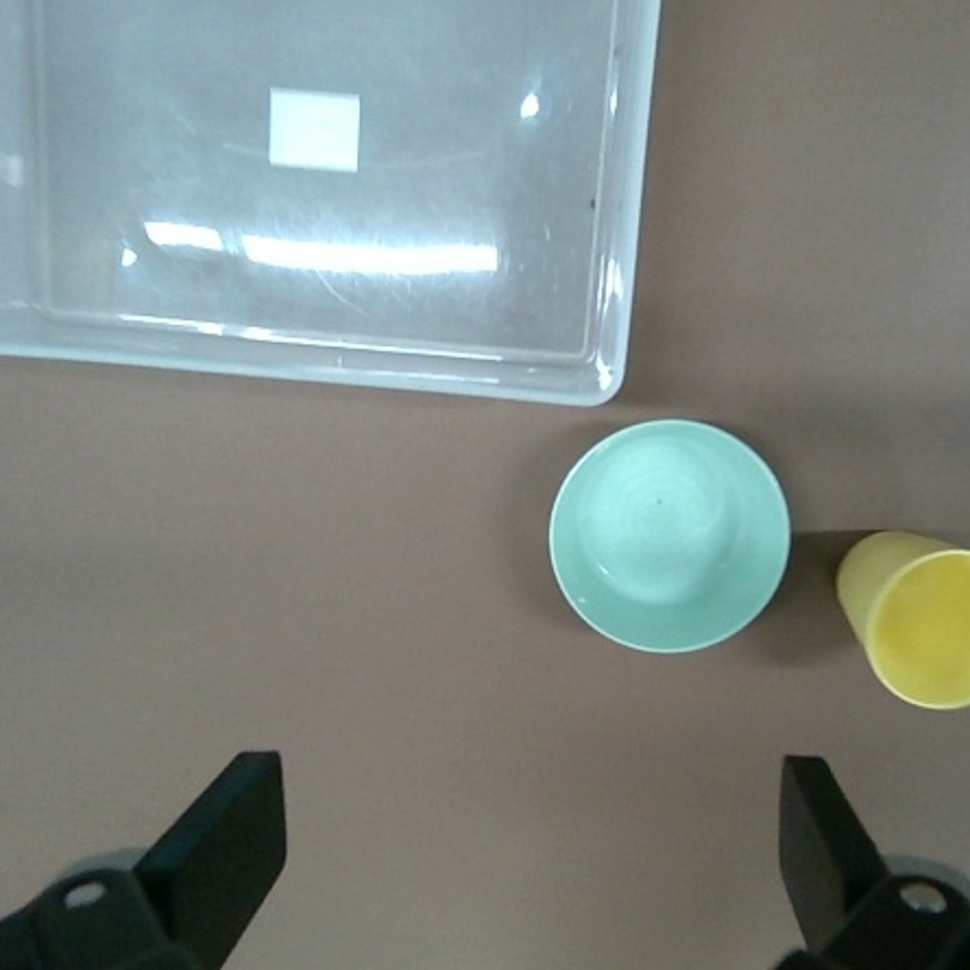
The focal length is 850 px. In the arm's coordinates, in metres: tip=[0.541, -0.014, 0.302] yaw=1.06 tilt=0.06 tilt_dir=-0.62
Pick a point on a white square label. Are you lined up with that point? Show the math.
White square label: at (312, 127)
Where the gripper would land: (569, 523)
Gap right in the image ≈ -0.125 m
Gap up in the image ≈ 0.207 m
Image right, in the arm's axes = (cos(yaw), sin(yaw)) = (cos(1.06), sin(1.06)) = (0.489, 0.872)
Image up, in the arm's axes = (-sin(yaw), cos(yaw)) = (-0.872, 0.489)
Move = gap right × image right + gap up × image up = -0.125 × (0.489, 0.872) + 0.207 × (-0.872, 0.489) = (-0.242, -0.008) m
Goal = tip + move = (0.541, -0.014) + (-0.242, -0.008) = (0.299, -0.022) m
Distance to move = √((-0.242)² + (-0.008)²) = 0.242 m
Lined up (within 0.02 m)? 0.242 ≥ 0.02, so no
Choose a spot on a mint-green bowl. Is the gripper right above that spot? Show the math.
Mint-green bowl: at (672, 519)
Where the gripper would land: (569, 523)
Gap right in the image ≈ 0.057 m
Gap up in the image ≈ -0.001 m
Image right, in the arm's axes = (cos(yaw), sin(yaw)) = (cos(1.06), sin(1.06)) = (0.489, 0.872)
Image up, in the arm's axes = (-sin(yaw), cos(yaw)) = (-0.872, 0.489)
Move = gap right × image right + gap up × image up = 0.057 × (0.489, 0.872) + (-0.001) × (-0.872, 0.489) = (0.029, 0.049) m
Goal = tip + move = (0.541, -0.014) + (0.029, 0.049) = (0.570, 0.035) m
Distance to move = √(0.029² + 0.049²) = 0.057 m
Lined up (within 0.02 m)? 0.057 ≥ 0.02, so no
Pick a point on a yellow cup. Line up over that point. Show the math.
Yellow cup: at (938, 613)
Where the gripper would land: (569, 523)
Gap right in the image ≈ 0.198 m
Gap up in the image ≈ -0.052 m
Image right, in the arm's axes = (cos(yaw), sin(yaw)) = (cos(1.06), sin(1.06)) = (0.489, 0.872)
Image up, in the arm's axes = (-sin(yaw), cos(yaw)) = (-0.872, 0.489)
Move = gap right × image right + gap up × image up = 0.198 × (0.489, 0.872) + (-0.052) × (-0.872, 0.489) = (0.142, 0.147) m
Goal = tip + move = (0.541, -0.014) + (0.142, 0.147) = (0.683, 0.133) m
Distance to move = √(0.142² + 0.147²) = 0.204 m
Lined up to begin with (within 0.02 m)? 0.204 ≥ 0.02, so no
